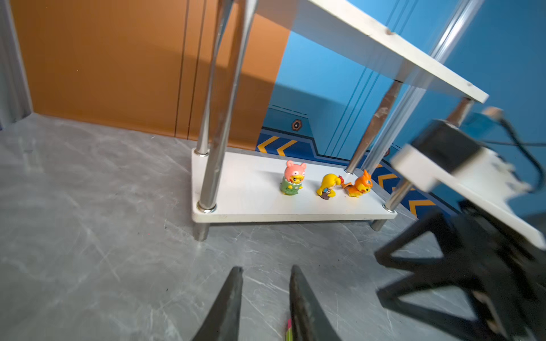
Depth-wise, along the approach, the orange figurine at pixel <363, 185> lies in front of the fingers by 12.6 inches.
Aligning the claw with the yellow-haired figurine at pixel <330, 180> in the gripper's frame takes 5.6 inches to the right and 4.8 inches down.
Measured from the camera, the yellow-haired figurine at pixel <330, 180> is 16.2 inches away.
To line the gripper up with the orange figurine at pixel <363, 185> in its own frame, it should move 9.2 inches to the right and 5.9 inches down.
